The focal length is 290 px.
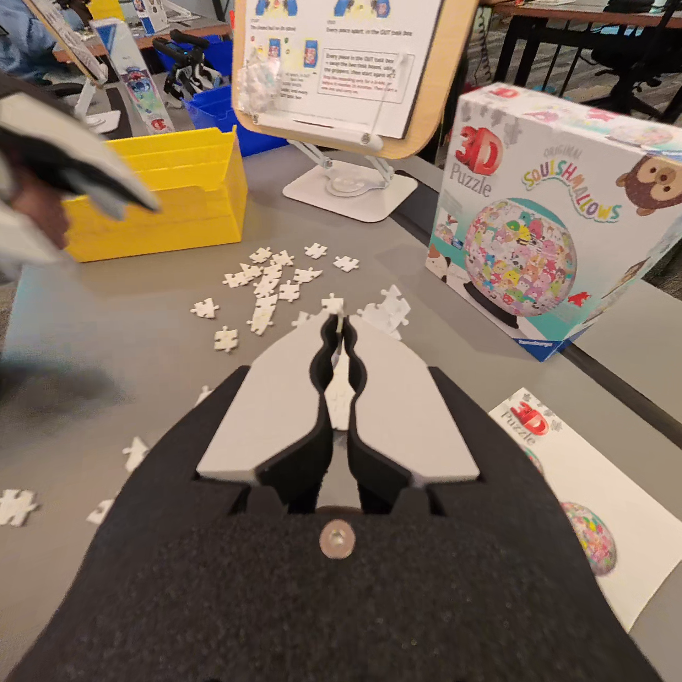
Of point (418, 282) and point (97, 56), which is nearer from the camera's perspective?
point (418, 282)

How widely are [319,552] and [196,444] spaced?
0.04m

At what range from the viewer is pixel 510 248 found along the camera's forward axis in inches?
11.00

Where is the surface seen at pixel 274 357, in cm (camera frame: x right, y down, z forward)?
(-2.3, 0.6, 9.7)

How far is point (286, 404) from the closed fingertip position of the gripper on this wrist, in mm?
70

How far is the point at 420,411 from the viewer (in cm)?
7.9

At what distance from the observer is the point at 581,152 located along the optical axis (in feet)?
0.65

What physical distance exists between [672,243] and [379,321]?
221 millimetres

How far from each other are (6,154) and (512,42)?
119.65 inches

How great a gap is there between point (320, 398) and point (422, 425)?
0.03 metres

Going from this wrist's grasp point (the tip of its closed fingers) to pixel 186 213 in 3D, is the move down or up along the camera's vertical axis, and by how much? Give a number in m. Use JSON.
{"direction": "up", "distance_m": 0.176}

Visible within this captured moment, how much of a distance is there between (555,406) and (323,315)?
27.8cm

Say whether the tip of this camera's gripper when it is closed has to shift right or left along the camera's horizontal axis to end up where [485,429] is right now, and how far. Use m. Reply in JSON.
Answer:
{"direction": "right", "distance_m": 0.038}

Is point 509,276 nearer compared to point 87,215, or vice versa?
point 509,276

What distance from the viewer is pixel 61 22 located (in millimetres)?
794

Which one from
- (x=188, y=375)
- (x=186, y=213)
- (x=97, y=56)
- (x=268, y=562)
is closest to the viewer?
(x=268, y=562)

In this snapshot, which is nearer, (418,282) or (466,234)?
(466,234)

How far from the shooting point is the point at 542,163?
0.729ft

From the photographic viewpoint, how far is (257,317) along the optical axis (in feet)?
1.22

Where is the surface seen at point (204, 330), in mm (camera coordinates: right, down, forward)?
(-174, -13, 365)

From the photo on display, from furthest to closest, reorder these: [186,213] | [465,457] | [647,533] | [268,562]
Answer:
[186,213] > [647,533] > [465,457] > [268,562]

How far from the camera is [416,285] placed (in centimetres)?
39.0

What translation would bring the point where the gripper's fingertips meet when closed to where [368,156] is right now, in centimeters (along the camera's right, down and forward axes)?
(4.1, -26.6, 28.6)

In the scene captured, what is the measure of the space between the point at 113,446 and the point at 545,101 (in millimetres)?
491

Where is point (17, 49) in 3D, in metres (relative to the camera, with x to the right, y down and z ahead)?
(-1.574, -1.420, 1.394)

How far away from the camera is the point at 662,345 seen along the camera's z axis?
31.0 cm

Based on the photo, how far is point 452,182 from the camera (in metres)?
0.30
